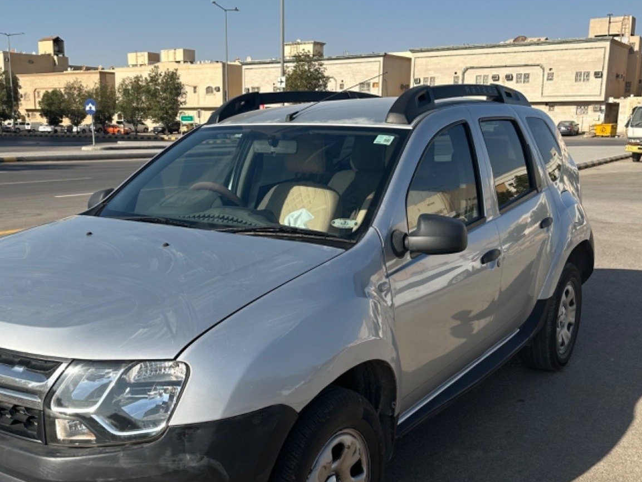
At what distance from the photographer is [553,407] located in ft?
14.9

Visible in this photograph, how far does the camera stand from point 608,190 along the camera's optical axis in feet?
61.6

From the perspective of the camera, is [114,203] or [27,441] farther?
[114,203]

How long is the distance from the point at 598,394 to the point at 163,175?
298cm

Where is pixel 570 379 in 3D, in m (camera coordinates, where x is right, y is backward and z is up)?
(1.62, -5.05, -0.91)

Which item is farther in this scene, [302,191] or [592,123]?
[592,123]

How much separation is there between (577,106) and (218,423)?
8607 centimetres

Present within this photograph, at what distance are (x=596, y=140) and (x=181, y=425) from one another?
2424 inches

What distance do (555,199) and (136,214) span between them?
2.71 meters

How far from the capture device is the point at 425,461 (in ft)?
12.3

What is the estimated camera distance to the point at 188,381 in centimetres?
213

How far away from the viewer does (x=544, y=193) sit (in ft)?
15.6

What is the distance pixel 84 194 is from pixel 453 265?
43.2ft

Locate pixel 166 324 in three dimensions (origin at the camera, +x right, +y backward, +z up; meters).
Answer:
(-0.47, -2.26, -0.26)

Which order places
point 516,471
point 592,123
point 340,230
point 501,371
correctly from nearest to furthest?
point 340,230 < point 516,471 < point 501,371 < point 592,123

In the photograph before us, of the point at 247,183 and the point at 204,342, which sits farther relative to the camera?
the point at 247,183

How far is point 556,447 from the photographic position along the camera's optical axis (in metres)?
4.01

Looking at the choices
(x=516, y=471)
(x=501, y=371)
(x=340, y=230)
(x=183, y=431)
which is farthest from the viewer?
(x=501, y=371)

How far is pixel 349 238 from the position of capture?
3.02 metres

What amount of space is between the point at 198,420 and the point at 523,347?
3045mm

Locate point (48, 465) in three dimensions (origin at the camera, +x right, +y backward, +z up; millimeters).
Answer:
(-798, -2122, -656)

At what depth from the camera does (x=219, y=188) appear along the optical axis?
3.74 metres

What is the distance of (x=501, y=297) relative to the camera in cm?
401
